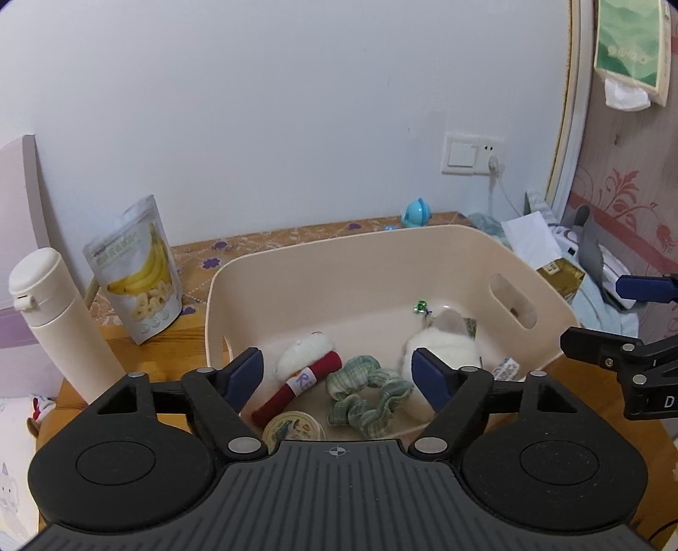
Operator: Any idea how far the point at 280,363 is from the point at 449,183 in mm?
Robot: Around 537 mm
Operator: camera to the point at 280,363 distance pls
Use mm.
Robot: Around 278 mm
Operator: Estimate depth: the point at 305,366. Use mm.
Robot: Around 277 mm
Operator: The point at 305,366 is how far from the point at 301,177 in mm?
Robot: Around 365 mm
Operator: In this picture, how far from the camera is the point at 208,205 in mm?
Robot: Around 513 mm
Operator: Can you measure the point at 501,274 to the point at 472,429 in mm?
Robot: Around 288 mm
Operator: I'd like the distance from the camera to the point at 449,183. Use mm.
Robot: Around 630 mm
Operator: Tell me the distance between the camera and the point at 501,274. Use mm.
Robot: Around 315 mm
